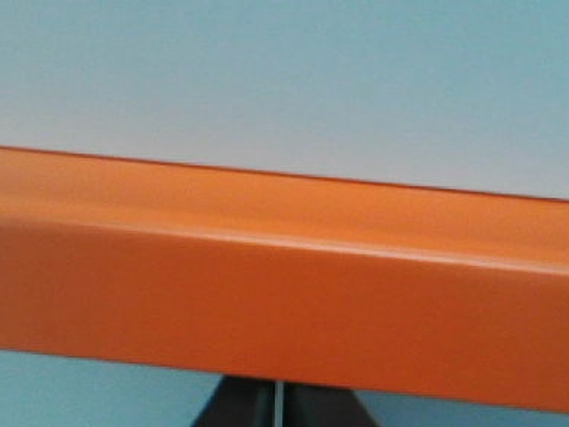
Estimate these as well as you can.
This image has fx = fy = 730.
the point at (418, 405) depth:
14.6 cm.
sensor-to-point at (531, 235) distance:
10.1 cm.
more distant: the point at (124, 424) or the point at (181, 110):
The point at (124, 424).
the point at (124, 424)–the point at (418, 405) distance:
6.1 cm.
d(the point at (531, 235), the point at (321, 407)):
3.7 cm.
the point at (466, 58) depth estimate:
10.4 cm.
